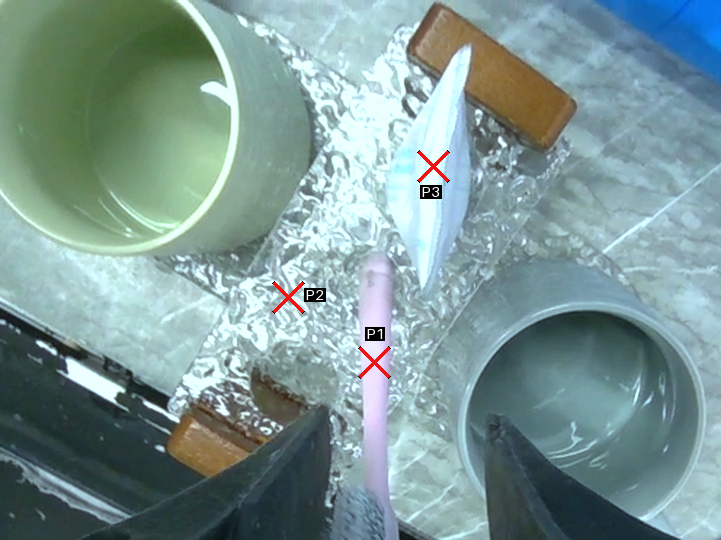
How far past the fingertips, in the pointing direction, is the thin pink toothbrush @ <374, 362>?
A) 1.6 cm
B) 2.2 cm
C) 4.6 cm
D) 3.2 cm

C)

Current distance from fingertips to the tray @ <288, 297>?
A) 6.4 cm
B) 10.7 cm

B)

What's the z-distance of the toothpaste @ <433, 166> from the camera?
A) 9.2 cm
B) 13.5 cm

B)

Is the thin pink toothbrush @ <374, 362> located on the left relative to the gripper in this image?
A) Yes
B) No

A)

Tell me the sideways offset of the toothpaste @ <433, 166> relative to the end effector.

0.7 cm right

